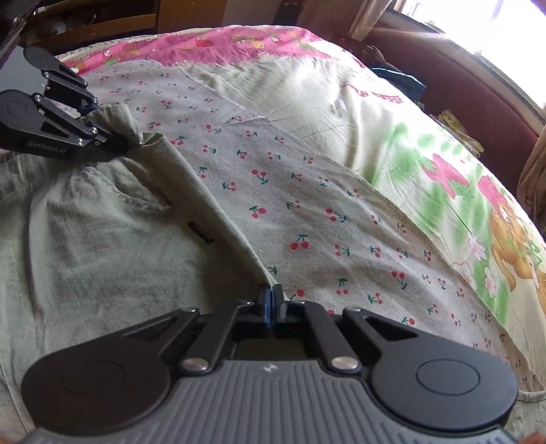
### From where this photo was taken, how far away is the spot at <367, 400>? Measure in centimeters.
approximately 4.2 centimeters

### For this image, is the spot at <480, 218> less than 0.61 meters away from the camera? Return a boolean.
true

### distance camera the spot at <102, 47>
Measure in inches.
approximately 16.4 inches

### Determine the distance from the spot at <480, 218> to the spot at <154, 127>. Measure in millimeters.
approximately 492 millimeters

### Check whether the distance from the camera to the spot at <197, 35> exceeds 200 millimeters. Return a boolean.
true

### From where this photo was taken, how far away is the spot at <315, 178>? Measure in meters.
approximately 0.241 meters

